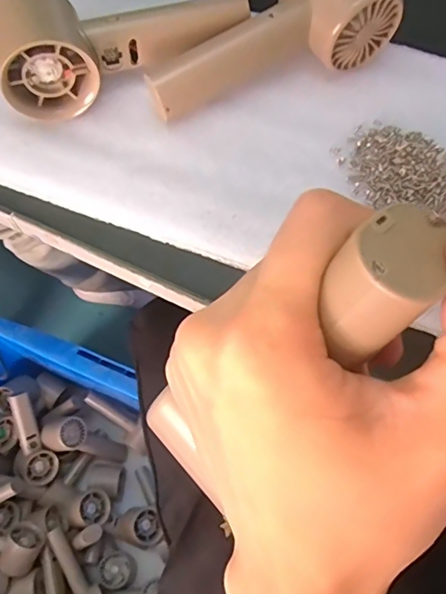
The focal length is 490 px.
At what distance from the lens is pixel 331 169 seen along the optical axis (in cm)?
30.3

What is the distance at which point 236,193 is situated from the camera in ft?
0.97

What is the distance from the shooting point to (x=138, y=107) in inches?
12.58

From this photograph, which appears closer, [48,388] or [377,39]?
[377,39]

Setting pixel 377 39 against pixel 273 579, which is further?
pixel 377 39

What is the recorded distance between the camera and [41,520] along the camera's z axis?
77.6cm

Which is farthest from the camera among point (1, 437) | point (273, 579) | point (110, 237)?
point (1, 437)

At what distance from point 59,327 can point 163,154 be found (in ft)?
2.24

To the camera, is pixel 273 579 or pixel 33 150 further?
pixel 33 150

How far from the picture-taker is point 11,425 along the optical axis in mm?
813

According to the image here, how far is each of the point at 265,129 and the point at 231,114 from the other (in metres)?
0.02

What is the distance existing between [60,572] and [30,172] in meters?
0.69

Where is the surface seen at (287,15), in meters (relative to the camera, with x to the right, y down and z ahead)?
(0.039, -0.169, 0.296)

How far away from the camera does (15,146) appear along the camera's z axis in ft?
1.03

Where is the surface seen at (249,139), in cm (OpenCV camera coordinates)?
(1.6, -9.9, 30.9)

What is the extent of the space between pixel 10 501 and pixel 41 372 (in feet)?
0.69

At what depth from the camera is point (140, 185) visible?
30.0cm

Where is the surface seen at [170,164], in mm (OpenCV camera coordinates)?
(-32, -82, 303)

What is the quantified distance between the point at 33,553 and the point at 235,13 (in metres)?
0.77

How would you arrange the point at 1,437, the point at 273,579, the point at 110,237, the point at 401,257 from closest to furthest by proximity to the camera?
the point at 401,257, the point at 273,579, the point at 110,237, the point at 1,437

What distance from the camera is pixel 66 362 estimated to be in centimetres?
66.6

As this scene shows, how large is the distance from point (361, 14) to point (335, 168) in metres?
0.09

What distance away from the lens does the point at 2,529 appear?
76.3 cm
